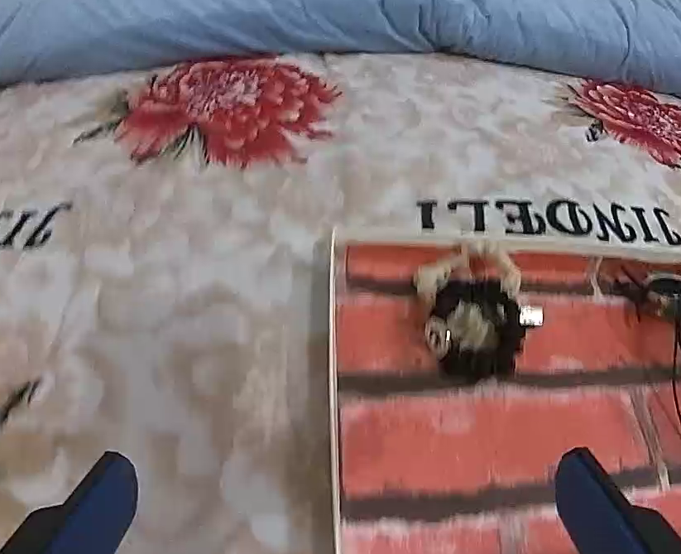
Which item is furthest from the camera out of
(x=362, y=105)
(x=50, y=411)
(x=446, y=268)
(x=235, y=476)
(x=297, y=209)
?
(x=362, y=105)

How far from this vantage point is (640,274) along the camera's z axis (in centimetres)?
36.8

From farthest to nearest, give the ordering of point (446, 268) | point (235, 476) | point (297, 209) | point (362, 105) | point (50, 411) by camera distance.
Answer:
point (362, 105), point (297, 209), point (446, 268), point (50, 411), point (235, 476)

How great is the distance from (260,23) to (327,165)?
0.285m

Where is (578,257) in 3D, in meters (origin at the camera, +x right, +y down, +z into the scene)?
(0.184, -0.017, 0.366)

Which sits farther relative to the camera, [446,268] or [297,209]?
[297,209]

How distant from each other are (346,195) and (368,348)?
6.34 inches

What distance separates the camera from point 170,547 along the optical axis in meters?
0.223

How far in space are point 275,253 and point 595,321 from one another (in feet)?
0.792

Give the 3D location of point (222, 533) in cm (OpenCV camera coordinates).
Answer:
(-6.0, 12.8, 23.0)

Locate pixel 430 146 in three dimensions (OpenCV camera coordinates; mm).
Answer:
(89, -130, 493)

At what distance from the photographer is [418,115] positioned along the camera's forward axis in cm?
53.9

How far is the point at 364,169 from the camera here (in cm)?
46.1

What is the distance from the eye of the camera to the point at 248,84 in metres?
0.577

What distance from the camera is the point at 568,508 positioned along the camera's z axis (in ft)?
0.332

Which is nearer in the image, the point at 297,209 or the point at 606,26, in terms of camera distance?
the point at 297,209

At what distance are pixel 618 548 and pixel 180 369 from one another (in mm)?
271

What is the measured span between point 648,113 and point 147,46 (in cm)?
70.0

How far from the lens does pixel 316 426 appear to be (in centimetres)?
27.6

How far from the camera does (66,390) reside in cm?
28.5

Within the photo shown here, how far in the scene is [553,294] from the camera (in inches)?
14.17

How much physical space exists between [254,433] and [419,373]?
4.18 inches

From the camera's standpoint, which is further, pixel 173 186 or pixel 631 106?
pixel 631 106
